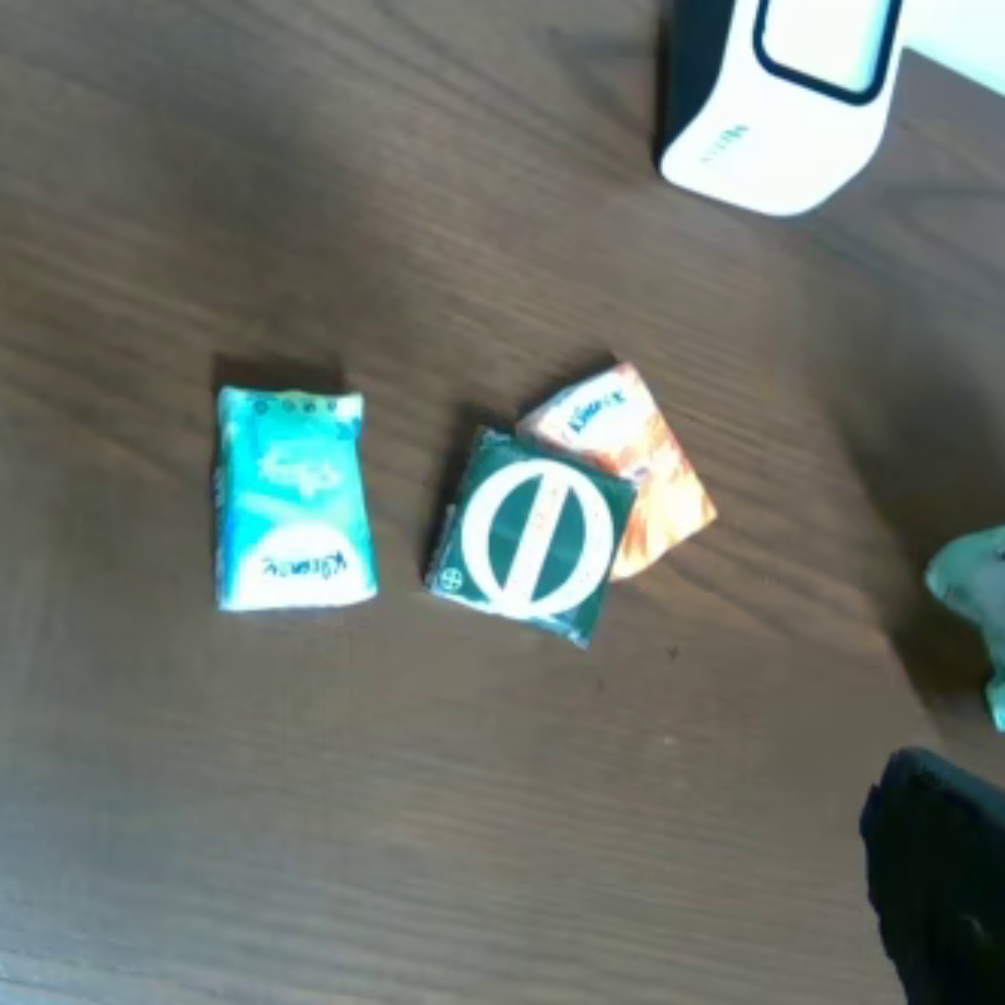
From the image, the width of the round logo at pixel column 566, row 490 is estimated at 56 mm.
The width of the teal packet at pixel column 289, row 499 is 49 mm.
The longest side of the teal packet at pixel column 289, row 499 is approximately 72 mm.
